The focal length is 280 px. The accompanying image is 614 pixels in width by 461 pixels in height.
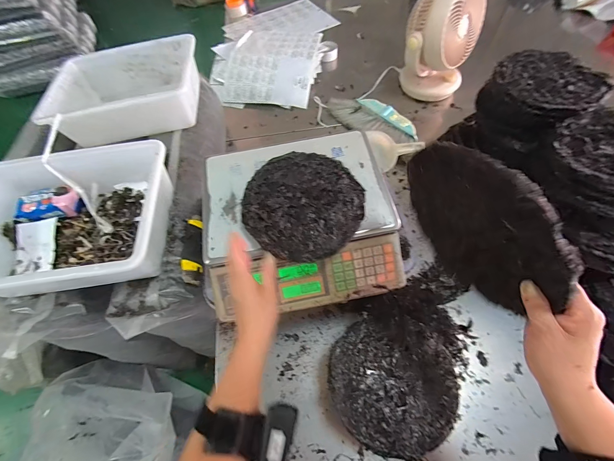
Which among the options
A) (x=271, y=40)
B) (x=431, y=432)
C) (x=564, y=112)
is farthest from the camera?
(x=271, y=40)

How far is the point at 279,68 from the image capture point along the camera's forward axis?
1078 mm

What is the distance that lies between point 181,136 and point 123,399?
0.669 meters

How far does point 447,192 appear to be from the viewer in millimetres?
300

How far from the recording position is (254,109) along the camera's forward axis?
3.473 ft

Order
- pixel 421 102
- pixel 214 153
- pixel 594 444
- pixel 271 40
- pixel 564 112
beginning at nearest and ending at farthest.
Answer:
pixel 594 444, pixel 564 112, pixel 214 153, pixel 421 102, pixel 271 40

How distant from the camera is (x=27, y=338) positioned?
485 millimetres

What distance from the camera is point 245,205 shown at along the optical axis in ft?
1.545

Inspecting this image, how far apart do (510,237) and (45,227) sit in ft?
2.599

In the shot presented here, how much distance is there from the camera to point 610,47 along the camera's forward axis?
1.211 m

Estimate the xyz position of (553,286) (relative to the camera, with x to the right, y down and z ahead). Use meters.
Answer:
(0.207, 0.047, 0.238)

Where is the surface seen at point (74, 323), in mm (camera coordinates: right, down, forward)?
(-452, 181, 552)

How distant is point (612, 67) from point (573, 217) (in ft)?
4.429

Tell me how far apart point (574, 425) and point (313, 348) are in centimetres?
44.5

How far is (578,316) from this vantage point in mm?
242

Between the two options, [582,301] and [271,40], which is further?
[271,40]

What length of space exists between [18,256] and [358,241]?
680mm

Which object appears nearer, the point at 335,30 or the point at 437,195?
the point at 437,195

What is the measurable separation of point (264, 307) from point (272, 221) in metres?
0.164

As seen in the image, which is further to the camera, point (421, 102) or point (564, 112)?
point (421, 102)

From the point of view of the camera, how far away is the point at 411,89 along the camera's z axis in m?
1.024

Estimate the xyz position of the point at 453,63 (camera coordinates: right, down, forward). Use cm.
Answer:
(48.3, -55.1, 93.5)

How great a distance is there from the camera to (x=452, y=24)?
0.806 meters
